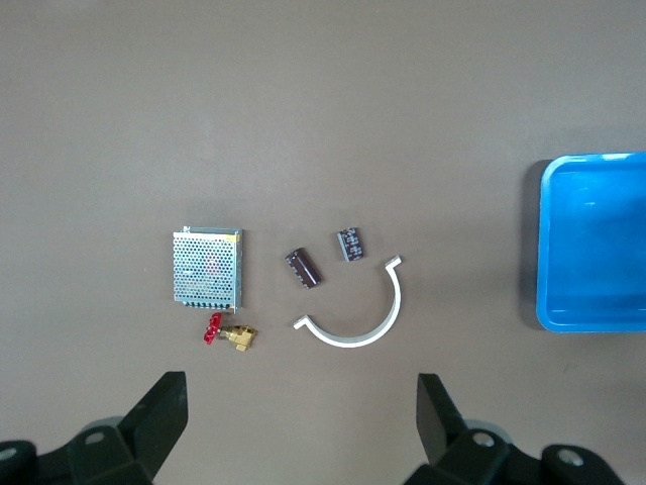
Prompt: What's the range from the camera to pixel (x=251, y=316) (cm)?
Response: 64.8 cm

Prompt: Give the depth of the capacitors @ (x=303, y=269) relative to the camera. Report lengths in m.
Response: 0.610 m

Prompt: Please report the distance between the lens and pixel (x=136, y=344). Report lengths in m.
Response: 0.667 m

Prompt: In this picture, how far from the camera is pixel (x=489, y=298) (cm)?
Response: 62.1 cm

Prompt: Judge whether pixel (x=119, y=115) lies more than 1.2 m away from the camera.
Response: no

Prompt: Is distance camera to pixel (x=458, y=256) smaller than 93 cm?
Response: yes

